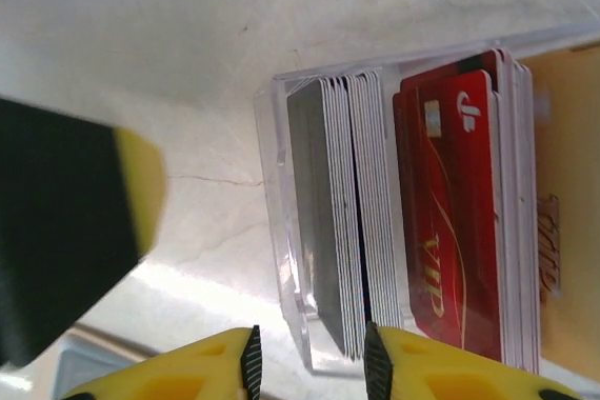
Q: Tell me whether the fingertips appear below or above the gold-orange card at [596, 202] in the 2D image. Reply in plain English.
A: The fingertips appear below the gold-orange card at [596, 202] in the 2D image.
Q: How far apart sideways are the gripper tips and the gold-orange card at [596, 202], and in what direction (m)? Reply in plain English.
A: Lining my fingers up with the gold-orange card at [596, 202] takes a sideways move of 0.072 m right.
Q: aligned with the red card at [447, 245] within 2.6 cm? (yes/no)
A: no
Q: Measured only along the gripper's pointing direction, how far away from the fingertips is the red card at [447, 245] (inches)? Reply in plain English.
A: Along the tool axis, the red card at [447, 245] sits beyond the tool tip by 1.5 in.
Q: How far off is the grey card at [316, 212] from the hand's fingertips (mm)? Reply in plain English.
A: Measured from the fingertips, the grey card at [316, 212] is 54 mm away.
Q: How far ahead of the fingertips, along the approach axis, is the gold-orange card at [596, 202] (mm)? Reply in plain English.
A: Counting only the direction the gripper points, the gold-orange card at [596, 202] is ahead of the jaw tips by 24 mm.
